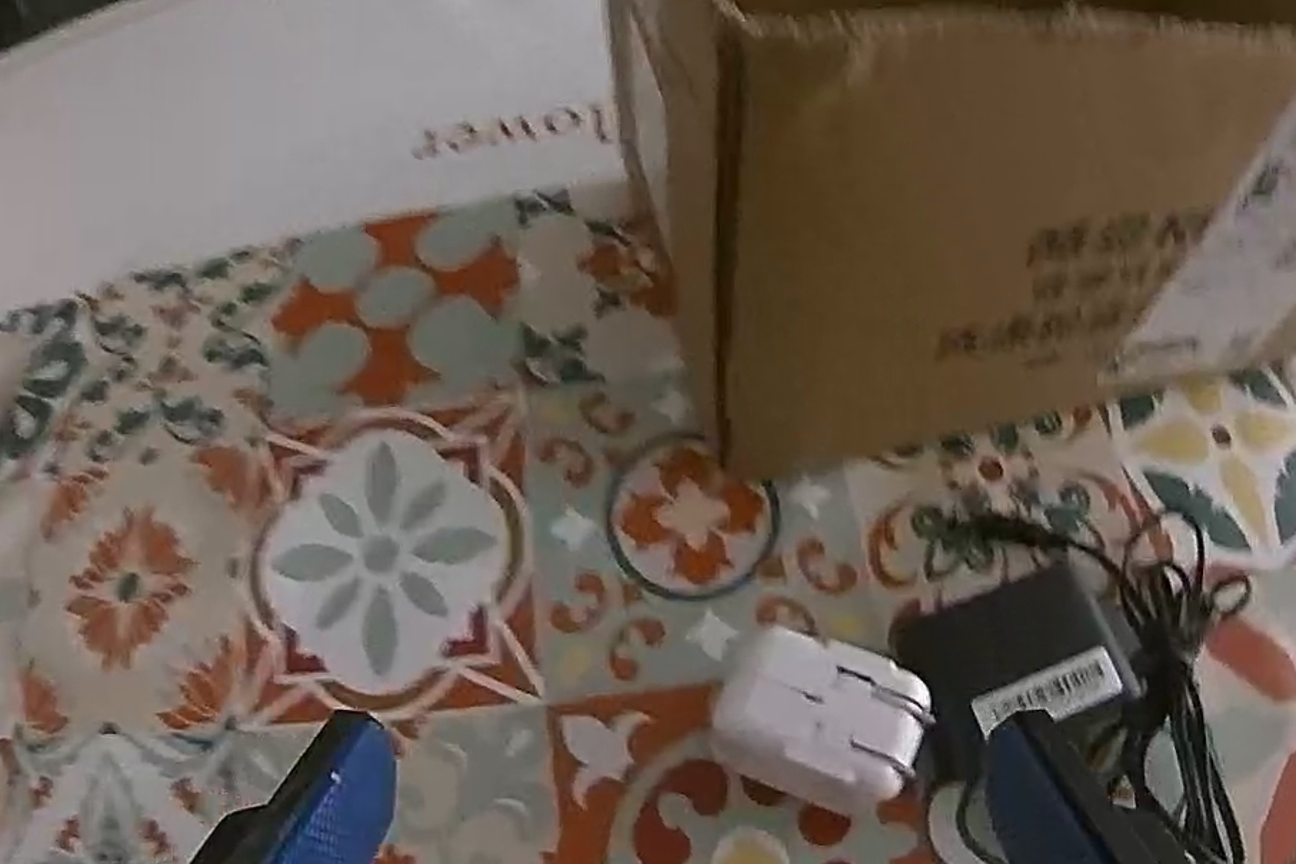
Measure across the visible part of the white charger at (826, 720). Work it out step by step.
Physical span ≈ 4.5 cm
Endpoints: (723, 682), (916, 755)
Apparent span = √((916 - 723)² + (755 - 682)²) = 206 px
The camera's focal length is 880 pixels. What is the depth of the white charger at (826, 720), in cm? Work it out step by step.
Distance = focal length · physical span / apparent span = 880 · 4.5 / 206 = 19.2 cm
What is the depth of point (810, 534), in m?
0.250
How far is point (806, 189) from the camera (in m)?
0.155
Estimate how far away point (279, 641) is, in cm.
23.7
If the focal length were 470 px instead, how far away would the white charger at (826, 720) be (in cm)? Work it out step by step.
Distance = focal length · physical span / apparent span = 470 · 4.5 / 206 = 10.3 cm
